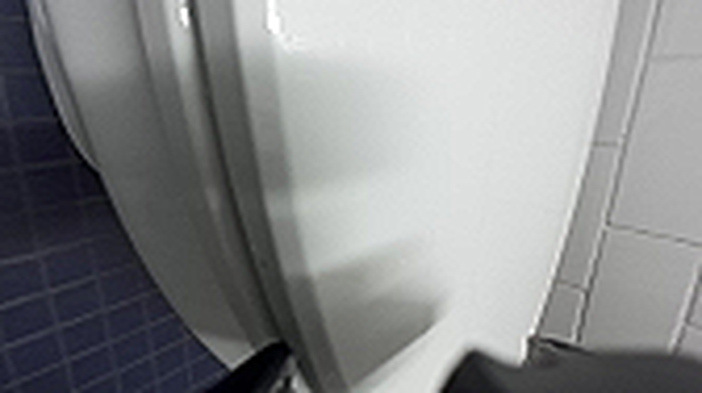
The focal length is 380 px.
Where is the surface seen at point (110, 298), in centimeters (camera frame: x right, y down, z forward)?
(-34.6, 13.6, 54.9)

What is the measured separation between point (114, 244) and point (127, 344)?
0.168 m

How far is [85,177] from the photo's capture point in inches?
19.37

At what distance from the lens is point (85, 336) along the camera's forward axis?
1.750 feet

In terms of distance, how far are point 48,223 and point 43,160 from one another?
80 mm

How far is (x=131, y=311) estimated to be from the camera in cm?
57.5

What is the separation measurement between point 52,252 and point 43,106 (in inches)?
7.26

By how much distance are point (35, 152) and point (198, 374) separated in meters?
0.461

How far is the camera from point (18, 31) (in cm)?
41.6

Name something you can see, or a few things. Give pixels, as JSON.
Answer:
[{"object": "lid", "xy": [419, 156]}]

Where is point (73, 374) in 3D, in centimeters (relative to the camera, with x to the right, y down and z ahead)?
(-39.0, 23.9, 53.1)

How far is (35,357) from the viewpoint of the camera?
492 millimetres

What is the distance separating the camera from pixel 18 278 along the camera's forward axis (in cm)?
46.1

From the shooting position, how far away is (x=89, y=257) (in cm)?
51.6

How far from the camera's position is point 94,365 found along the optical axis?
0.549 m
